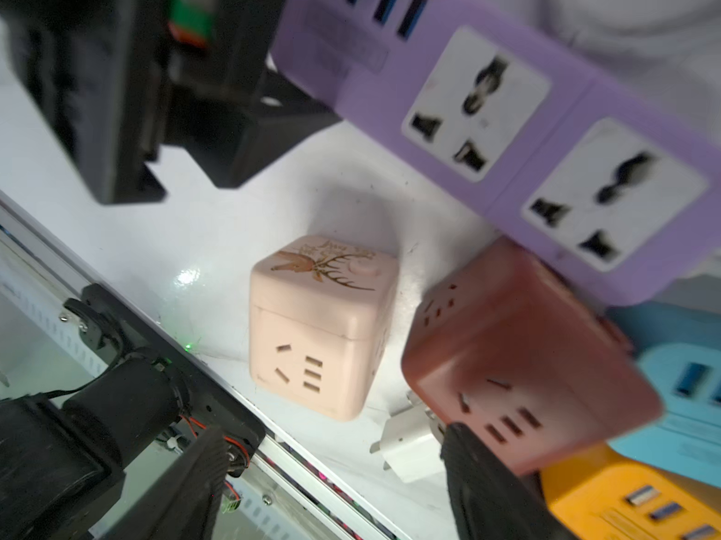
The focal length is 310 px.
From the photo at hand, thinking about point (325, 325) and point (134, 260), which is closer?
point (325, 325)

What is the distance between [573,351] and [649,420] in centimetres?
2.6

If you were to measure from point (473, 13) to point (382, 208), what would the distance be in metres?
0.08

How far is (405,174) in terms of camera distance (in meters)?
0.15

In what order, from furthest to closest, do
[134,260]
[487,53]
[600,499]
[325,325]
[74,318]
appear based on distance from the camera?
[74,318] → [134,260] → [600,499] → [325,325] → [487,53]

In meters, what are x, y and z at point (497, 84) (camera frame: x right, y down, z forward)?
(0.041, -0.053, 0.098)

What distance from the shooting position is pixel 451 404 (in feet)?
0.37

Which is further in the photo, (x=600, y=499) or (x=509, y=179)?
(x=600, y=499)

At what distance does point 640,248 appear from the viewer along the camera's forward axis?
4.04 inches

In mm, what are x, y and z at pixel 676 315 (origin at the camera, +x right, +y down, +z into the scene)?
(112, 15, 122)

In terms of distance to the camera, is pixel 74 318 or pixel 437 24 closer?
pixel 437 24

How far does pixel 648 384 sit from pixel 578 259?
37mm

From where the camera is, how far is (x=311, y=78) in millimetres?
115

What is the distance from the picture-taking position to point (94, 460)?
0.18 m

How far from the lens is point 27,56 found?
0.212 ft

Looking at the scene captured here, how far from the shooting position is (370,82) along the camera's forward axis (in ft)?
0.36

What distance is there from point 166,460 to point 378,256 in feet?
1.09

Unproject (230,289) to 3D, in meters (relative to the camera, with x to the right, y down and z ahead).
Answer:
(-0.089, 0.012, 0.205)

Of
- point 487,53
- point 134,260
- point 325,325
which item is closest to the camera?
point 487,53

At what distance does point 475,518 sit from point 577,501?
0.313ft

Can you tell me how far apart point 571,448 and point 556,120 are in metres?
0.09

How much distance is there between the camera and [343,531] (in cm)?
25.5

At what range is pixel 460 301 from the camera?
0.12 m
